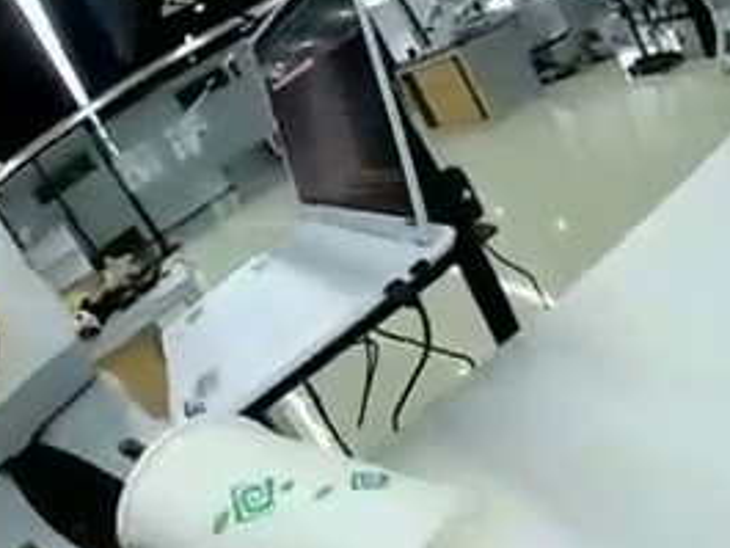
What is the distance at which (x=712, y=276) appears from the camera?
0.48 metres

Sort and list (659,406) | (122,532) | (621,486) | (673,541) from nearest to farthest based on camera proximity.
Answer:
(122,532)
(673,541)
(621,486)
(659,406)

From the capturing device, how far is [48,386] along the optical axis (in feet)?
0.49

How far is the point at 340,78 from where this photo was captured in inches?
18.50

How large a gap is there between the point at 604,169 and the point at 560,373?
245.3 cm

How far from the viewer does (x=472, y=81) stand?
436.6cm

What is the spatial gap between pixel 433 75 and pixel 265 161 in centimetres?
173.0

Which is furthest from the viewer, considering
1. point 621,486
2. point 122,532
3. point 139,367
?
point 139,367

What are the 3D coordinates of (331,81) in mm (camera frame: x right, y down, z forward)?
(-27, -171, 491)

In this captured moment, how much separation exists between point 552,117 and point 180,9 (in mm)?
3282

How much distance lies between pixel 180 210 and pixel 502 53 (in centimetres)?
320.2

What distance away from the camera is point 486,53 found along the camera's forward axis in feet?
14.32

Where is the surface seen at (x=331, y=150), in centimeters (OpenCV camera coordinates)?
(-3.1, -12.1, 55.4)

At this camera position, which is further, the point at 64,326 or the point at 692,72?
the point at 692,72

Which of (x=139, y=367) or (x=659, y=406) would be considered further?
(x=139, y=367)

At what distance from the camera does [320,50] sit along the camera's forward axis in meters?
0.49

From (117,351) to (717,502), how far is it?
5.311 ft

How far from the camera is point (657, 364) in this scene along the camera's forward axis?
1.411 feet

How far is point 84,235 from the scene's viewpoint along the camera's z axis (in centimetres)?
500.6

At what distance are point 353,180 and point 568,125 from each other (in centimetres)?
335.2

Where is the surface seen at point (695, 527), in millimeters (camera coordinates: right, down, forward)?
(206, 149, 287)

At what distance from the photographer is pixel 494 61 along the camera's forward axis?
14.441 ft

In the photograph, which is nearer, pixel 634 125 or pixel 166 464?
pixel 166 464
